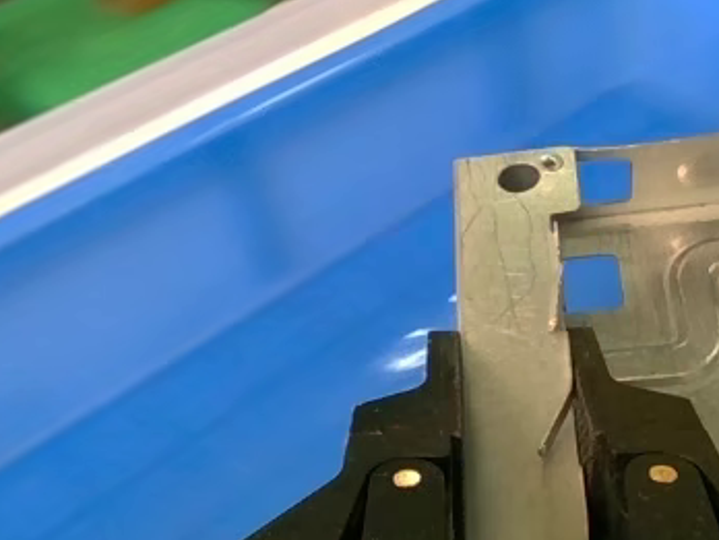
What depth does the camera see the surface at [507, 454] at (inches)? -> I'd estimate 5.7 in.
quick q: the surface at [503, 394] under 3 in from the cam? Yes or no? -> no
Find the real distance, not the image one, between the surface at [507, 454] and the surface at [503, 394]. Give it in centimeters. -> Somewhere around 1.2 cm.
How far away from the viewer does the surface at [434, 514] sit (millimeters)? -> Roughly 111 mm.
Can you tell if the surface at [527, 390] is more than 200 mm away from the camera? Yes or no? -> no
